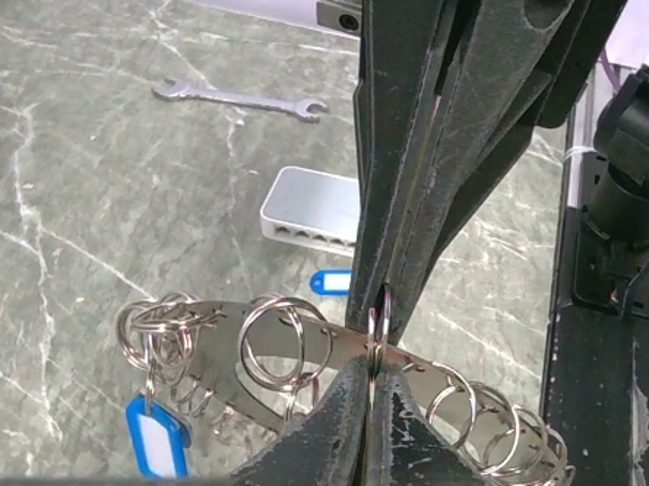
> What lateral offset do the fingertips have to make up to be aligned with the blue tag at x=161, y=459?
left 0.141 meters
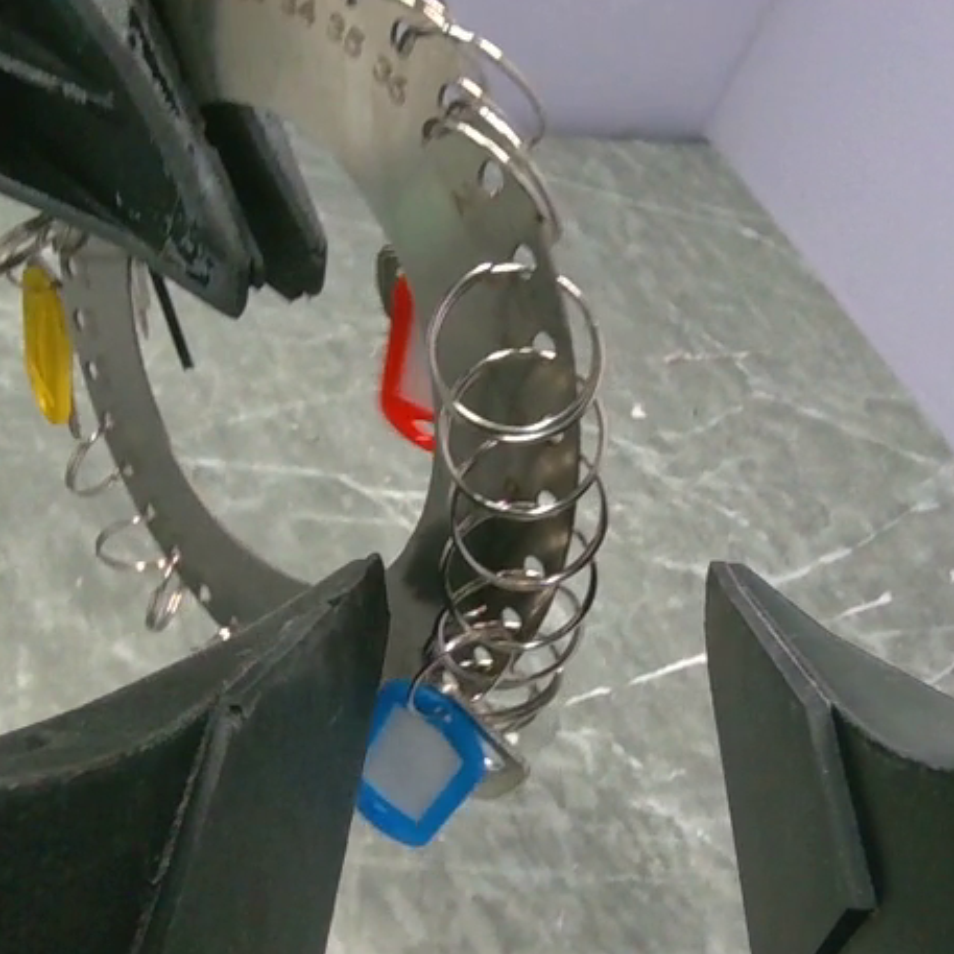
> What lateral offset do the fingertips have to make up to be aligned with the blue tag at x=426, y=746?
left 0.019 meters
